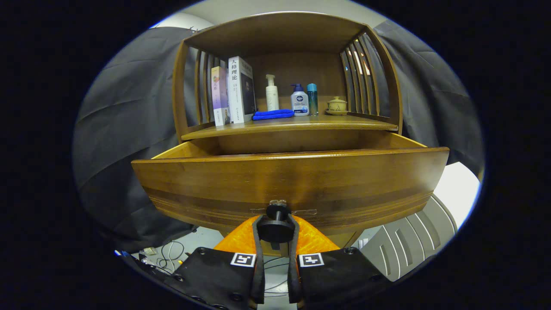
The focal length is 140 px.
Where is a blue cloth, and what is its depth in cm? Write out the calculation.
Pixel: (278, 113)
Edges: (253, 116), (294, 112)
Size in the image = √((294 − 253)² + (116 − 112)²) = 41 px
Physical size ≈ 13.2 cm
Depth = focal length × physical size / size in the image = 140 × 13.2 / 41 = 45.1 cm
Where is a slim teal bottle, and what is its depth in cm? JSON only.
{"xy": [311, 87], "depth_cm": 43.7}
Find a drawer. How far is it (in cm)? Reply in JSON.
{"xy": [354, 178], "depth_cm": 11.6}
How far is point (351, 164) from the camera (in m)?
0.110
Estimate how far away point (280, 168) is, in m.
0.118
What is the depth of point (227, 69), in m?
0.368
